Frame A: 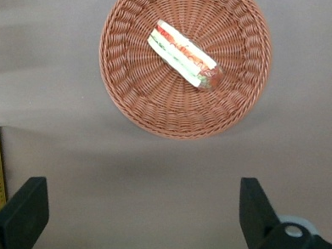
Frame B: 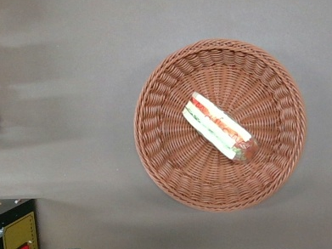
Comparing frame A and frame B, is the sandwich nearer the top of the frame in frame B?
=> No.
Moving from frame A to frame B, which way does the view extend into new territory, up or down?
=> Up.
